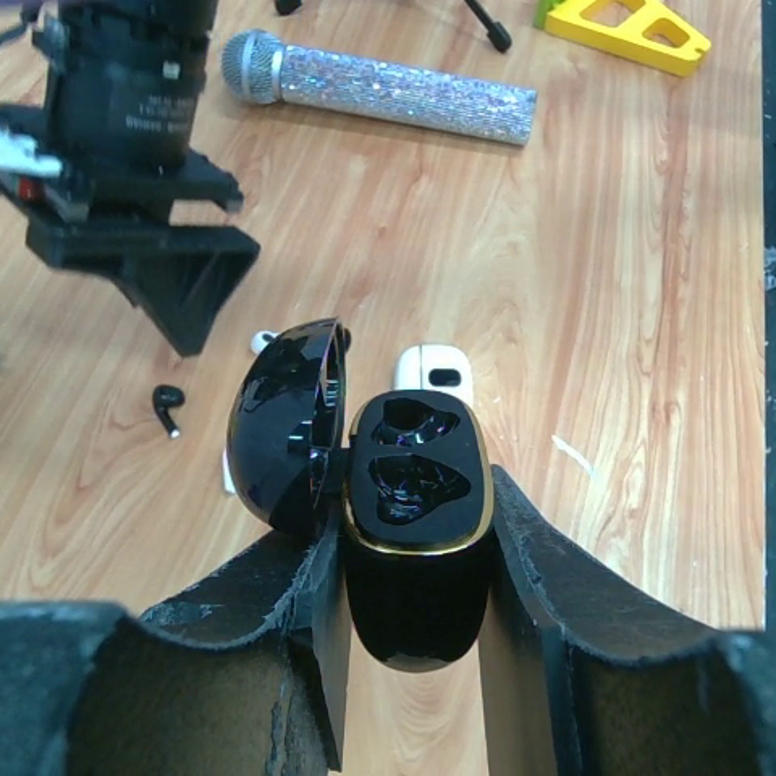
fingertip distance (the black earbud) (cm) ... 29.9
